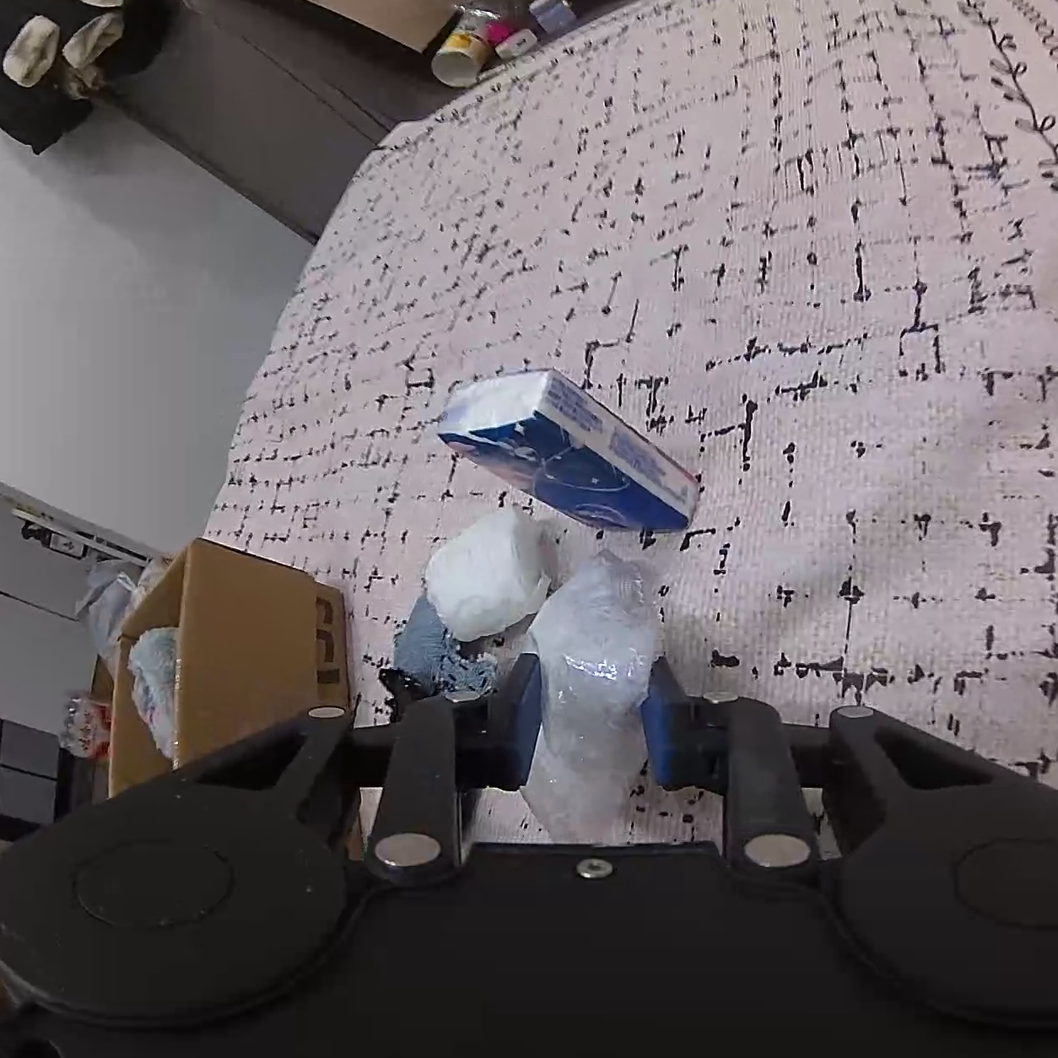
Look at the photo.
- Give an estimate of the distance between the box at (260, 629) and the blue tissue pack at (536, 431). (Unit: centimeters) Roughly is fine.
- 19 centimetres
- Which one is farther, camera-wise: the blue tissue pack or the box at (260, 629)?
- the box
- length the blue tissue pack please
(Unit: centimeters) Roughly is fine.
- 8 centimetres
